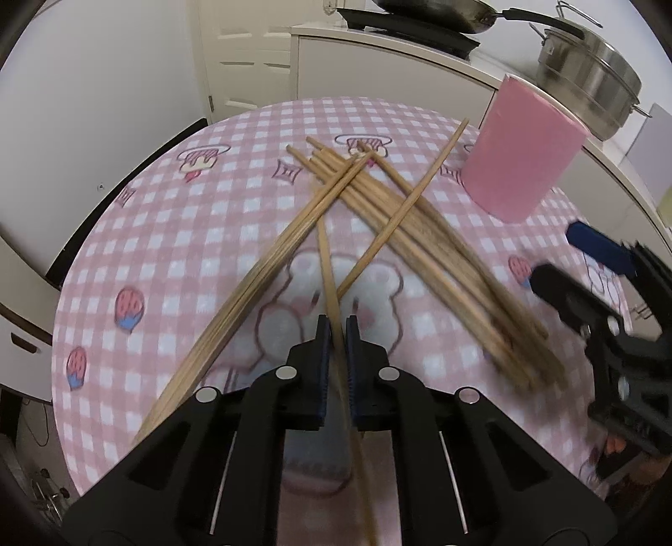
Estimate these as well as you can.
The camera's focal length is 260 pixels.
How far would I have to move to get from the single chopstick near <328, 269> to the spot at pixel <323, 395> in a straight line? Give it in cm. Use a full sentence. The single chopstick near <328, 269> and the spot at pixel <323, 395> are 8.5 cm apart.
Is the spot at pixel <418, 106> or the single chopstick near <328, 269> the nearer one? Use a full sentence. When the spot at pixel <418, 106> and the single chopstick near <328, 269> are compared by distance to the camera, the closer is the single chopstick near <328, 269>.
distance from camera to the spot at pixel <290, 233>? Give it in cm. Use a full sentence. The range from the camera to the spot at pixel <290, 233> is 15.8 cm.
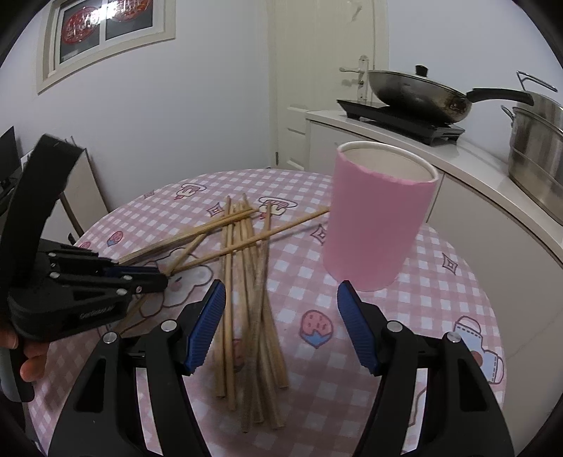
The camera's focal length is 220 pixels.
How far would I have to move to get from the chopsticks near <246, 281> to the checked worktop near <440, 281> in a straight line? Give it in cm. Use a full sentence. The chopsticks near <246, 281> and the checked worktop near <440, 281> are 19.5 cm apart.
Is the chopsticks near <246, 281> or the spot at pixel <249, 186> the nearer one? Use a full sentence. When the chopsticks near <246, 281> and the spot at pixel <249, 186> are compared by distance to the camera, the closer is the chopsticks near <246, 281>.
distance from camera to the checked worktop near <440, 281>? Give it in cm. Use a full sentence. The range from the camera to the checked worktop near <440, 281> is 17.5 cm.
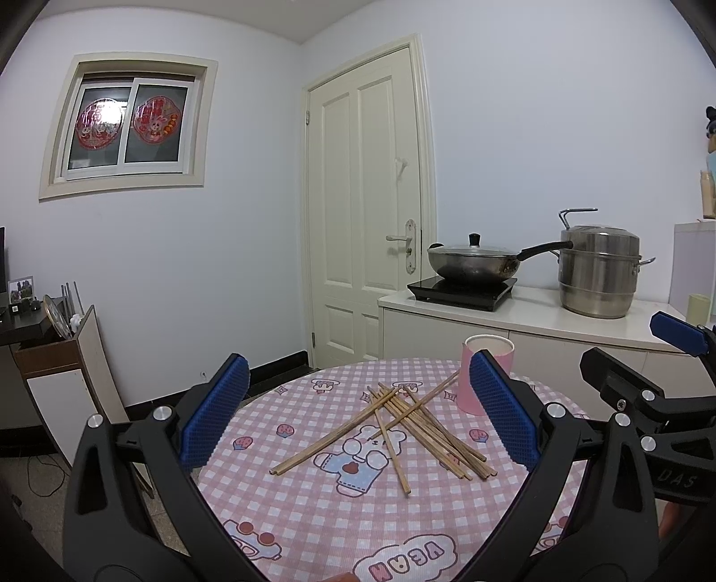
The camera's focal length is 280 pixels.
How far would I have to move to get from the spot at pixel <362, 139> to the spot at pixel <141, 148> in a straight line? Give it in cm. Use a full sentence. The spot at pixel <362, 139> and the spot at pixel <141, 148> are 129.5 cm apart.
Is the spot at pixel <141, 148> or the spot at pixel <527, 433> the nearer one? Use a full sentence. When the spot at pixel <141, 148> and the spot at pixel <527, 433> are compared by distance to the camera, the closer is the spot at pixel <527, 433>.
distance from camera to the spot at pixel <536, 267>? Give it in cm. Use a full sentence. The range from the camera to the spot at pixel <536, 267> is 93.3 cm.
